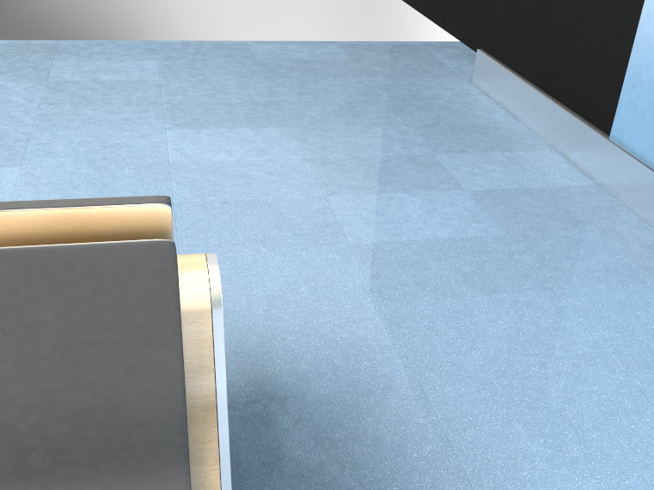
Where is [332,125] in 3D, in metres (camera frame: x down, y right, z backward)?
(-0.73, 0.03, -4.69)

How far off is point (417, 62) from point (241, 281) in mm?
3607

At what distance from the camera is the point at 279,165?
161 inches

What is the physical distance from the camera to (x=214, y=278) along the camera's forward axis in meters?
1.55

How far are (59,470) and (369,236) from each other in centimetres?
214

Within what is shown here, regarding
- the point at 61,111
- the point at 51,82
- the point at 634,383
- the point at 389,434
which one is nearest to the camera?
the point at 389,434

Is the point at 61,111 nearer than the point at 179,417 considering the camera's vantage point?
No

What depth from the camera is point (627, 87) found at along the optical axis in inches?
153

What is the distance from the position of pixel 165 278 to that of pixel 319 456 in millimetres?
980

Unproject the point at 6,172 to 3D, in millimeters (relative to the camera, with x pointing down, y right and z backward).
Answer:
(-358, -1594, -3813)

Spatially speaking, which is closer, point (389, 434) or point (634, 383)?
point (389, 434)

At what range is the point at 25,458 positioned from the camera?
56.6 inches

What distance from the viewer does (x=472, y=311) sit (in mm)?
2924

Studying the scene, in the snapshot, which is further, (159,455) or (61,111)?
(61,111)

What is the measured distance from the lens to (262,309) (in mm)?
2860

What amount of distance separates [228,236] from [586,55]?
280 centimetres

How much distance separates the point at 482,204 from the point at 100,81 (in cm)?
285

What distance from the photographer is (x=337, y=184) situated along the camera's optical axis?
3919 millimetres

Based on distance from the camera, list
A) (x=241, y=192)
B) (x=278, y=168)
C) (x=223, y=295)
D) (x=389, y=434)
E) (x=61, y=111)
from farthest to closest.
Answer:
1. (x=61, y=111)
2. (x=278, y=168)
3. (x=241, y=192)
4. (x=223, y=295)
5. (x=389, y=434)

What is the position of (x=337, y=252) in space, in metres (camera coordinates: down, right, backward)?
(0.03, 0.04, -3.28)

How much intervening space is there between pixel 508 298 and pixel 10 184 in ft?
7.87

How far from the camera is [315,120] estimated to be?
4.75 metres

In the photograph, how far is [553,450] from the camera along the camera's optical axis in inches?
89.3
